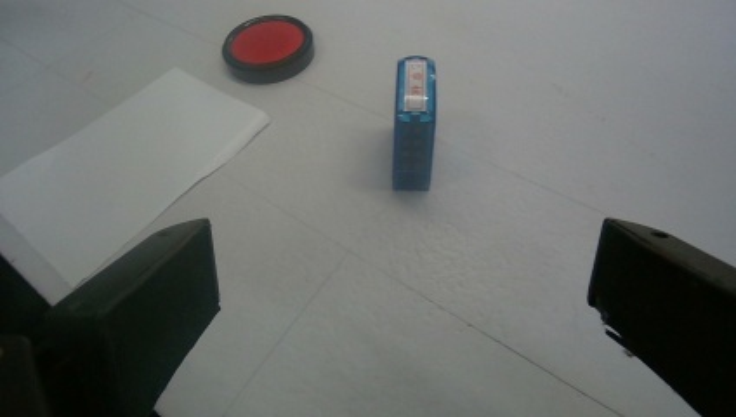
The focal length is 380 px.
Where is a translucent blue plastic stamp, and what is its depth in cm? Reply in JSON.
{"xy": [415, 120], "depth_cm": 17.3}
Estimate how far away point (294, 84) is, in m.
0.272
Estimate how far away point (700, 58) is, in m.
0.260
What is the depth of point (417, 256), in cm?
19.4
